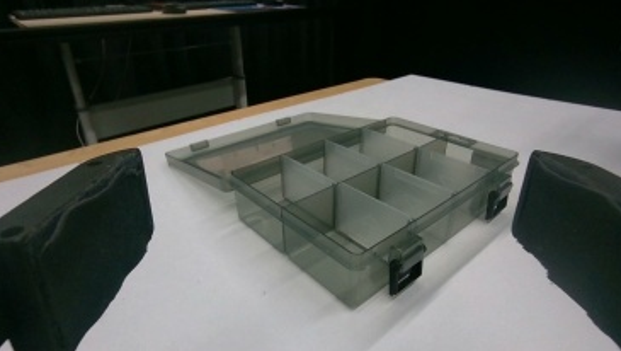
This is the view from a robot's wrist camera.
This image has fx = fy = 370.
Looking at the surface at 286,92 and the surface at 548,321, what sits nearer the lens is the surface at 548,321.
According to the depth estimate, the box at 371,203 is 9.5 inches from the camera.
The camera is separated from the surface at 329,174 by 13.4 inches.
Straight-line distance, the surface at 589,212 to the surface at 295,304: 6.7 inches.
